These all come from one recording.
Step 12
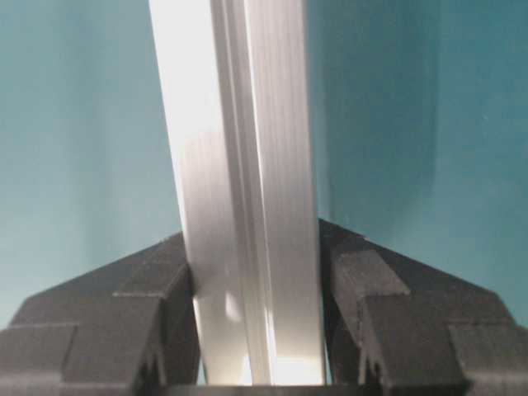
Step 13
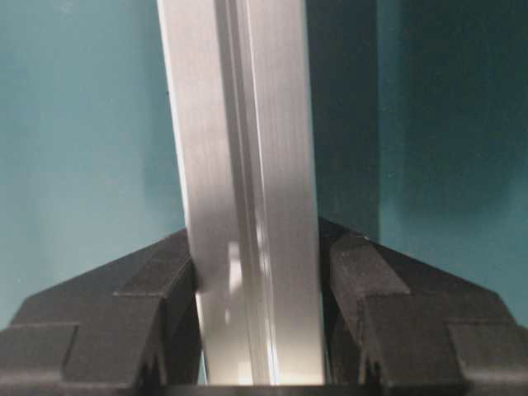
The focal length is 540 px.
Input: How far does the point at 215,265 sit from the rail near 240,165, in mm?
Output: 22
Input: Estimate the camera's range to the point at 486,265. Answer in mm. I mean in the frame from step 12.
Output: 294
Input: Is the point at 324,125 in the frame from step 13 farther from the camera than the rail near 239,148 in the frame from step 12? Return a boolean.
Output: True
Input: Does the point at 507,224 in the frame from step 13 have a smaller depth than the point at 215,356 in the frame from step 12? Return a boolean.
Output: False
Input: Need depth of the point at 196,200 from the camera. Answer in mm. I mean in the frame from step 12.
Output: 109
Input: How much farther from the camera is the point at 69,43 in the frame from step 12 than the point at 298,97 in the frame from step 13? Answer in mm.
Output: 157
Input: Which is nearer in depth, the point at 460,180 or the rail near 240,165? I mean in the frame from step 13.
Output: rail near 240,165
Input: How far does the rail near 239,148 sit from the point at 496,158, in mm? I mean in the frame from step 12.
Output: 204
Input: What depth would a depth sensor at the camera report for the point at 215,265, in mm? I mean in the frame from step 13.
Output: 114
